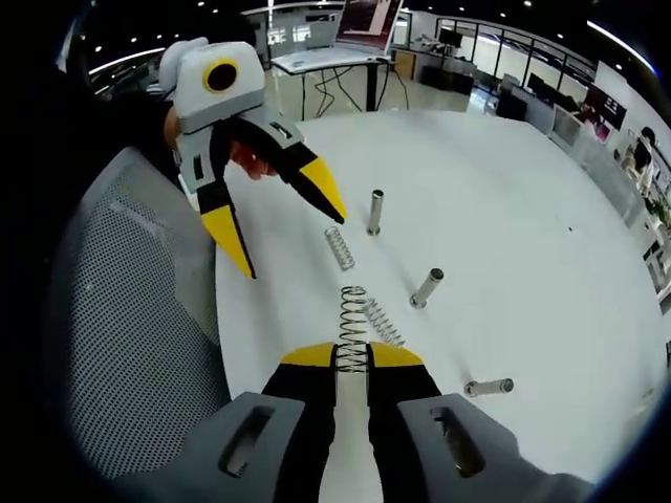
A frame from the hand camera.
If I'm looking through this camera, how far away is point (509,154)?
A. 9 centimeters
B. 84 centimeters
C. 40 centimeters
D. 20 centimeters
C
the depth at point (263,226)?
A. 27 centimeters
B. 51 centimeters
A
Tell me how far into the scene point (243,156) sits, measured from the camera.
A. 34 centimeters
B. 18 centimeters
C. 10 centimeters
B
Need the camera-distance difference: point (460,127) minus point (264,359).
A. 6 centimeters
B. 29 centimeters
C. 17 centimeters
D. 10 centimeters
B
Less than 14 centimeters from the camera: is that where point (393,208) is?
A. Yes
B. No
B
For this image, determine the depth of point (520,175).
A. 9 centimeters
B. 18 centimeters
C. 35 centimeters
C
